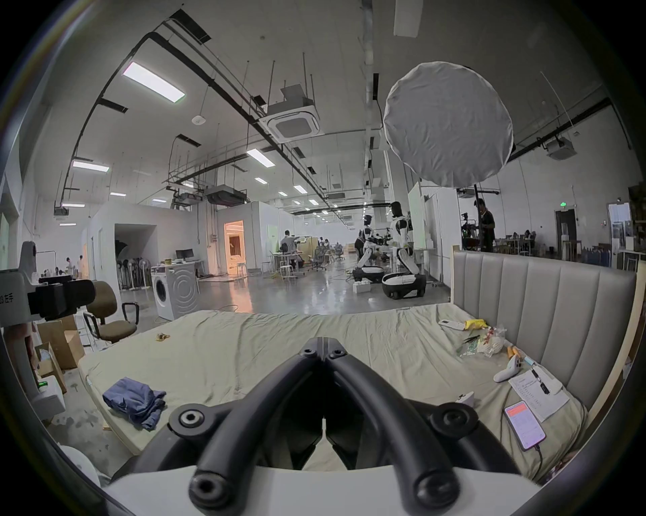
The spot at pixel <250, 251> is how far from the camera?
Its depth is about 293.4 inches.

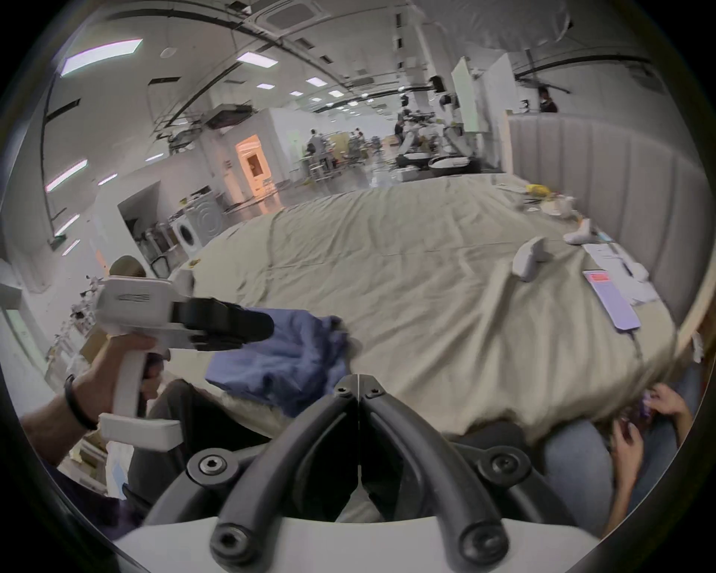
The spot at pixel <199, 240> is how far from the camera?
Its depth is about 87.9 inches.

